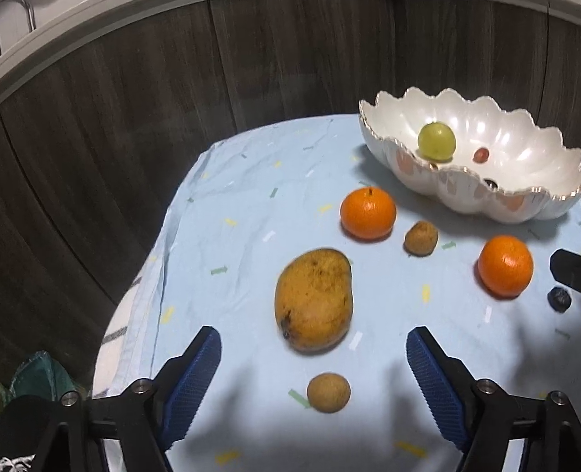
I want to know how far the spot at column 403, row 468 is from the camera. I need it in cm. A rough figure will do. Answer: It's 10 centimeters away.
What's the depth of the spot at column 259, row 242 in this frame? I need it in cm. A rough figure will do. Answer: Maybe 24 centimeters.
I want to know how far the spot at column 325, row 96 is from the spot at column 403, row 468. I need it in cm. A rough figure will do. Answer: ~63 centimeters
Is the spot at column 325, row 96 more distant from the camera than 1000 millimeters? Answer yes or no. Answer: No
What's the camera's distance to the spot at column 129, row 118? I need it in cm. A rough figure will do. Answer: The camera is 38 centimeters from the spot at column 129, row 118.
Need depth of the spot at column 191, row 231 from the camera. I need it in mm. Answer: Its depth is about 265 millimeters.
